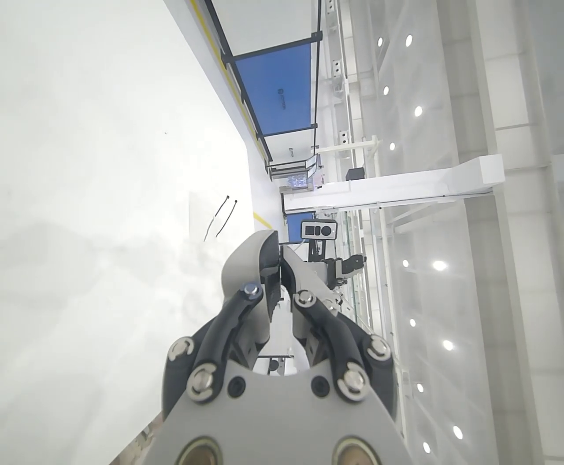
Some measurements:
The camera is separated from the spot at pixel (233, 334) by 0.08 m.
Along the camera's viewing axis, the spot at pixel (345, 38) is 4.04 m out.
Measured from the camera, the spot at pixel (319, 382) is 0.06 m away.
The camera is separated from the spot at pixel (277, 271) by 0.12 m.
In this image, the depth of the spot at pixel (450, 81) is roughly 2.47 m.
